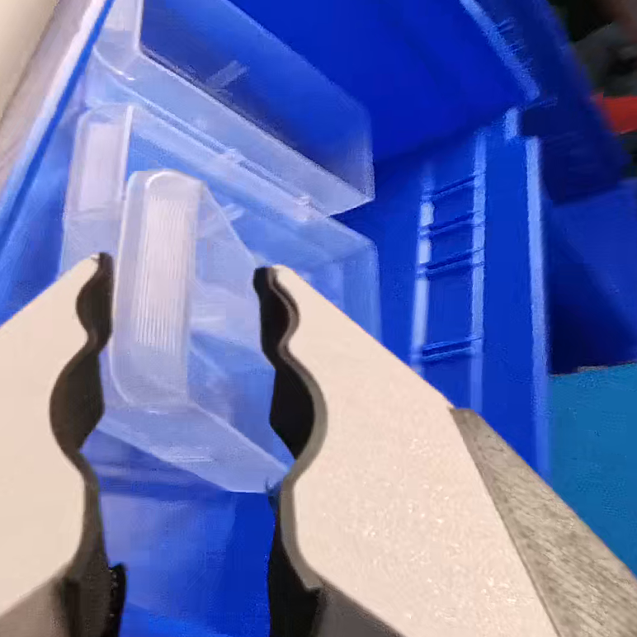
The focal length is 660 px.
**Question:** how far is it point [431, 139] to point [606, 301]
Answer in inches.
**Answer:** It's about 10.1 inches.

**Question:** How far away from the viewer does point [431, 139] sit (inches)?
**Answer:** Roughly 14.9 inches from the viewpoint.

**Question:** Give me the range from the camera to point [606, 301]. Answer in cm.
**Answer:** Somewhere near 56.5 centimetres.

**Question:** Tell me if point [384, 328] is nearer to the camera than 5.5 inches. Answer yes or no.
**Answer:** No.

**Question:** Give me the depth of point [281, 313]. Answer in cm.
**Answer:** Close to 12.2 centimetres.

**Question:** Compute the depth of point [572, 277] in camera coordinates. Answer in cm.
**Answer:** It's 54.5 centimetres away.

